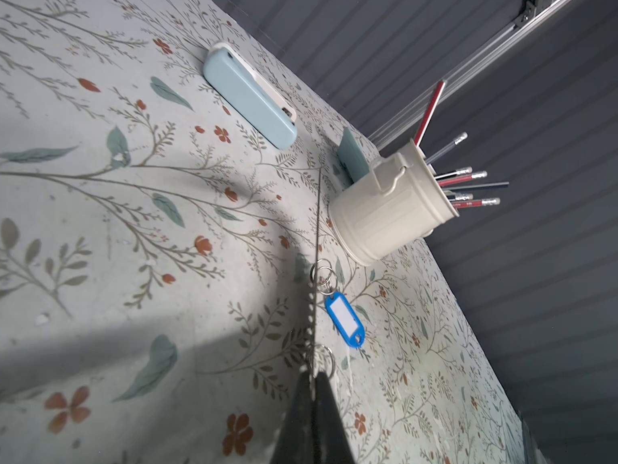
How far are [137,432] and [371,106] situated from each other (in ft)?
2.498

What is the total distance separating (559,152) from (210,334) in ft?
2.585

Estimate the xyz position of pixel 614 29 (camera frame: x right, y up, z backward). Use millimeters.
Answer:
(634, 393, -560)

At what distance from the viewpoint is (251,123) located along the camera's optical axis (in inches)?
10.89

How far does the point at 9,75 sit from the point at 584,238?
84.1cm

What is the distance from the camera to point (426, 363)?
1.101ft

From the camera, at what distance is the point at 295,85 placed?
0.468m

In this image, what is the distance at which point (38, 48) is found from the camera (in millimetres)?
142

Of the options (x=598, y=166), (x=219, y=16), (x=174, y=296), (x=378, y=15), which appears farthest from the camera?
(x=598, y=166)

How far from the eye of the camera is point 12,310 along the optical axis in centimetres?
9.1

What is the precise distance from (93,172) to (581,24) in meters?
0.925

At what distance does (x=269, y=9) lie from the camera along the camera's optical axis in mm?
429

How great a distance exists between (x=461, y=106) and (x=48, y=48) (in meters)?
0.822

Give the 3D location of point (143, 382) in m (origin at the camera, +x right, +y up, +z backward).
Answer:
(-0.067, -0.057, -0.109)

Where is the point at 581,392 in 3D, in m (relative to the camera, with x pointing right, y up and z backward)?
(0.563, -0.308, -0.551)

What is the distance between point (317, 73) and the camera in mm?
565

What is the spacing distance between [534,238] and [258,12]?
704 millimetres

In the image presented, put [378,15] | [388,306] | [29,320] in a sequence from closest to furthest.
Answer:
[29,320] < [388,306] < [378,15]

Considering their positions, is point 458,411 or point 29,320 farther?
point 458,411

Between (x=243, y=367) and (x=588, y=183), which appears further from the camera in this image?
(x=588, y=183)

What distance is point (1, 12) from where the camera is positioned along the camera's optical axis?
137 millimetres

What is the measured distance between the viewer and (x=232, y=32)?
0.357m

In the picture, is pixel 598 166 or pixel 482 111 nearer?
pixel 598 166
